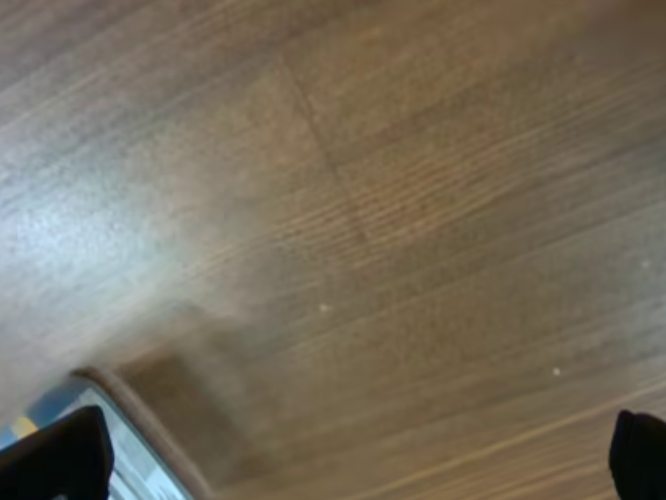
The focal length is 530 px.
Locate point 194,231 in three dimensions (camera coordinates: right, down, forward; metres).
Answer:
(-0.067, -0.009, 0.264)

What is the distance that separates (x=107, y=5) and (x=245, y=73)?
0.226 ft

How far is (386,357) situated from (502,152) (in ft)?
0.38

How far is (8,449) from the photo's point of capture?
0.245 feet

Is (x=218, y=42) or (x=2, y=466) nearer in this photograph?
(x=2, y=466)

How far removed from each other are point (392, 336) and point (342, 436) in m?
0.07

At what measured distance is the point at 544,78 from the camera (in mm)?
219

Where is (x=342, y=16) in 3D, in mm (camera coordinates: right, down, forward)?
(5, -101, 225)

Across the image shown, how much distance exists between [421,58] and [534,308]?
0.13m

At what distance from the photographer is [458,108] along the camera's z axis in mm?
228

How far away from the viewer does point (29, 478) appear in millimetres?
76

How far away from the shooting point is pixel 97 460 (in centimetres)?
9.4

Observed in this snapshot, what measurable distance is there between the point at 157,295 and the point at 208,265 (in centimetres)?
3.4

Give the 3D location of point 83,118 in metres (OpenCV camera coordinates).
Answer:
(-0.118, -0.063, 0.257)

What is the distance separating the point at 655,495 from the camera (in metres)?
0.08

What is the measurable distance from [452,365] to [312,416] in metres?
0.08

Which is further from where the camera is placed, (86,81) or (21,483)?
(86,81)

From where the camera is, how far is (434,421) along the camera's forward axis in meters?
0.27

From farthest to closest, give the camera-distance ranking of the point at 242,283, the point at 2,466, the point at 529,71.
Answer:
1. the point at 242,283
2. the point at 529,71
3. the point at 2,466

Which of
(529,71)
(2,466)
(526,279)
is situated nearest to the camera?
(2,466)

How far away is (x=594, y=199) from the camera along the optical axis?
0.23 meters

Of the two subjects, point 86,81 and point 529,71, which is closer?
point 529,71

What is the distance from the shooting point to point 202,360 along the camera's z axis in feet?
0.93
